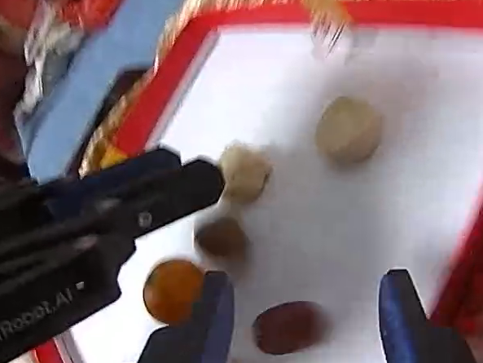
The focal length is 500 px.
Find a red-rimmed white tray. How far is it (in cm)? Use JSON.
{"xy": [438, 144], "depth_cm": 18.1}
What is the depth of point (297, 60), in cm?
26.4
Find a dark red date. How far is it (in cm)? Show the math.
Position in the image: (286, 328)
Endpoints: (285, 302), (295, 353)
Size in the image = sqrt((295 - 285)**2 + (353 - 302)**2) = 52 px
Physical size ~ 2.0 cm
Depth = focal length * physical size / size in the image = 500 * 2.0 / 52 = 19.2 cm
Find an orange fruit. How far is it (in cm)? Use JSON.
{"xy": [172, 290], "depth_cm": 20.9}
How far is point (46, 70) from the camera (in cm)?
65.5
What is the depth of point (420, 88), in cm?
19.9
